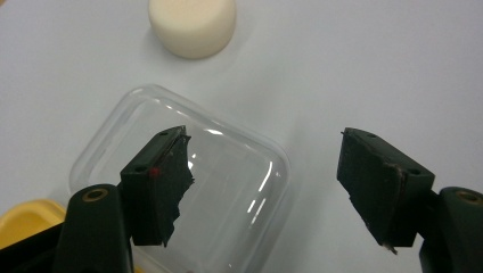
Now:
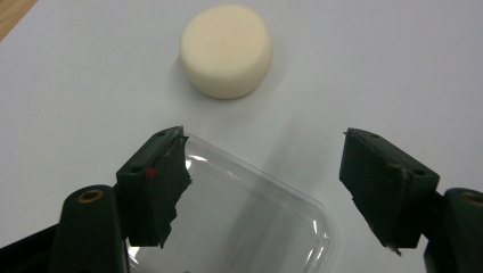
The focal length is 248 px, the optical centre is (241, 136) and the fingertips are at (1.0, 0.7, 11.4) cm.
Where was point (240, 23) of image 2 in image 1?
out of view
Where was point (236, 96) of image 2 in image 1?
[204, 55]
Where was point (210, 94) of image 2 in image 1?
[180, 55]
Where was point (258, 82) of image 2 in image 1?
[223, 42]
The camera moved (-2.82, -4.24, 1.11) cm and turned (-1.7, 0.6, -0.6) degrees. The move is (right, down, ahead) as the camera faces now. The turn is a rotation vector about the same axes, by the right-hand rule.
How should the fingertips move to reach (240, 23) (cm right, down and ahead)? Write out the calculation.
In image 1: out of view, so can't triangulate
Depth by eye ≈ 17.0 cm
Right of the camera = (x - centre x) · depth / focal length = (240 - 241) · 17.0 / 248 = -0.1 cm
Down from the camera = (y - centre y) · depth / focal length = (23 - 136) · 17.0 / 248 = -7.7 cm
Offset = (right, down, depth) - fingertips = (-0.1, -7.7, 17.0) - (1.0, 0.7, 11.4) = (-1.1, -8.4, 5.6) cm
Is that point where the fingertips would close? no
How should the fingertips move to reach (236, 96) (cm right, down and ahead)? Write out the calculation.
In image 1: (204, 55)
Lens distortion: small
With the camera's turn undone = (204, 55) rotated by (1.7, -0.6, 0.6) degrees = (202, 46)
Disparity in y = 46 - 96 = -50 px
Pixels from centre = 46 - 136 = -90 px
Depth = (focal length · move down - pixels from centre · move ahead) / disparity = (248 · (-4.24) - (-90) · 1.11) / (-50) = (-1051.52 - (-99.9)) / (-50) = -951.62 / (-50) = 19.0 cm
Right of the camera = (x - centre x) · depth / focal length = (236 - 241) · 19.0 / 248 = -0.4 cm
Down from the camera = (y - centre y) · depth / focal length = (96 - 136) · 19.0 / 248 = -3.1 cm
Offset = (right, down, depth) - fingertips = (-0.4, -3.1, 19.0) - (1.0, 0.7, 11.4) = (-1.4, -3.8, 7.6) cm
Is that point where the fingertips would close? no
